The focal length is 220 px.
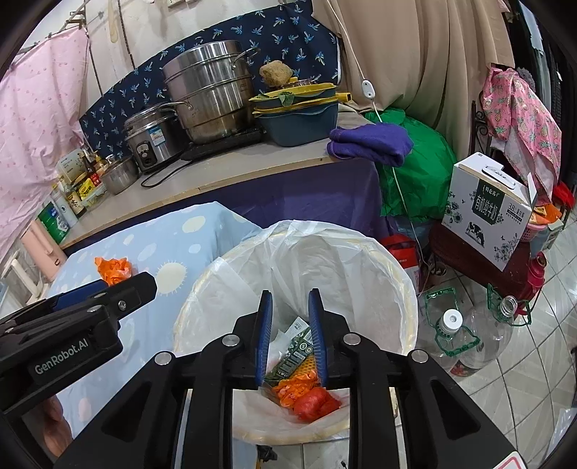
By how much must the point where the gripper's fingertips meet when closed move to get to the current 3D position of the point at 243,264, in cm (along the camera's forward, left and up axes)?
(16.3, 6.3, 0.7)

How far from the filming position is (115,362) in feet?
0.68

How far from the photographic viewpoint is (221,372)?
2.36 inches

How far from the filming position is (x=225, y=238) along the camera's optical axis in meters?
0.41

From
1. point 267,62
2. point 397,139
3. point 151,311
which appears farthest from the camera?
point 267,62

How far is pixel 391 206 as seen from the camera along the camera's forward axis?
62.3cm

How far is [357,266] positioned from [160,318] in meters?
0.27

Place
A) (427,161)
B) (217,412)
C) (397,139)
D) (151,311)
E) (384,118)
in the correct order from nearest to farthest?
1. (217,412)
2. (151,311)
3. (397,139)
4. (427,161)
5. (384,118)

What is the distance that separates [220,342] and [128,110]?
1.27 m

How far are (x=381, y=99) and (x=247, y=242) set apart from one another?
77.4 cm

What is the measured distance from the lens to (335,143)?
426 millimetres

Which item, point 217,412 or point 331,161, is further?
point 331,161

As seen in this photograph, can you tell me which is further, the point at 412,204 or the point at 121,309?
the point at 412,204

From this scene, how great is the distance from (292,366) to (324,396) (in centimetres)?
7.6

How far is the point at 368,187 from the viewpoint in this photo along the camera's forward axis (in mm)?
594

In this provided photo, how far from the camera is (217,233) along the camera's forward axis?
1.312 feet

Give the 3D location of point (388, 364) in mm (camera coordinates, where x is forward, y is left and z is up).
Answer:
(63, -34, -42)

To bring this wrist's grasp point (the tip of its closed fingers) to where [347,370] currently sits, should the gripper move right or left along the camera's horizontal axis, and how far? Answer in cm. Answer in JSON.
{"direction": "right", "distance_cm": 1.8}

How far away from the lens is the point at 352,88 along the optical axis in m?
0.69

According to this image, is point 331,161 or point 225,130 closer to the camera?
point 331,161

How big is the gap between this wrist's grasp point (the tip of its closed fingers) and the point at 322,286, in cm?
20.9

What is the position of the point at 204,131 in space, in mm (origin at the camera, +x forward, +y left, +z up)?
(592, 263, 343)

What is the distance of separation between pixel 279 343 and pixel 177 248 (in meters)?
0.24

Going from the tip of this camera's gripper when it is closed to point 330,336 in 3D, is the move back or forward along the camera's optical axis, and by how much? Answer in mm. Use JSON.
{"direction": "back", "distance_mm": 48}

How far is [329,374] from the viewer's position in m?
0.06

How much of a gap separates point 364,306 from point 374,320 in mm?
25

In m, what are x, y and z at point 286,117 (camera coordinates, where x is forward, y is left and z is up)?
(0.457, 0.009, 0.288)
